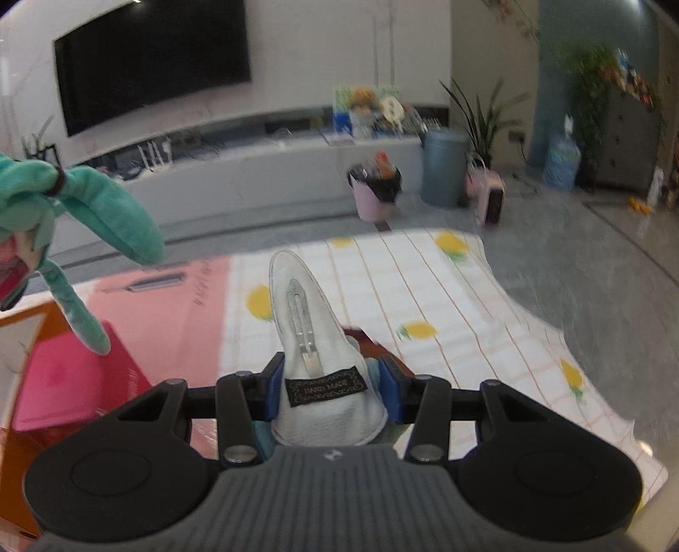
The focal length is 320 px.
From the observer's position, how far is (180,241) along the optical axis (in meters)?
1.428

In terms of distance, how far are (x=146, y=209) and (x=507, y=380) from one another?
1789 mm

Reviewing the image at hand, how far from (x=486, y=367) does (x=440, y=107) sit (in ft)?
6.068

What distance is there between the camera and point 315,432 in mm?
106

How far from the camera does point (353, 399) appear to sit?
115 mm

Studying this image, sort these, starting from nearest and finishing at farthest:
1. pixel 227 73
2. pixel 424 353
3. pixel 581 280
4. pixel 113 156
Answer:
pixel 424 353, pixel 581 280, pixel 227 73, pixel 113 156

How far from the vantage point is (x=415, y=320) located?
39.6cm

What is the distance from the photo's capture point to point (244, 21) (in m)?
1.121

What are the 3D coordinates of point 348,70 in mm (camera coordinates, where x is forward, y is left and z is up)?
(1464, -73, 1190)

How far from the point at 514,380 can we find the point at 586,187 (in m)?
2.576

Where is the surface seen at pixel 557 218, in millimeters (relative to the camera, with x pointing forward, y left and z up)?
(1498, -1298, 398)

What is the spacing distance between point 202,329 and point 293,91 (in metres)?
1.568

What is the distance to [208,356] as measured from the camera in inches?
14.40

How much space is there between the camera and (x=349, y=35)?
132.8 cm

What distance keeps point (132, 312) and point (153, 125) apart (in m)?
1.564

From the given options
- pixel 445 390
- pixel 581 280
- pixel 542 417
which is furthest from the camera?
pixel 581 280

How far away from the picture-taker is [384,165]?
1.324 metres

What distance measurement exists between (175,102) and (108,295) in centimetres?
147.1

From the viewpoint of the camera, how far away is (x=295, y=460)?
0.055 meters

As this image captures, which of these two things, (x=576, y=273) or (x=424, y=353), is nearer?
(x=424, y=353)

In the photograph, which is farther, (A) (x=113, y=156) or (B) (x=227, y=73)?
(A) (x=113, y=156)

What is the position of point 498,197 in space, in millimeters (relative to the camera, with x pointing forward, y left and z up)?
(1280, -744, 409)

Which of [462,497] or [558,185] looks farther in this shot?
[558,185]
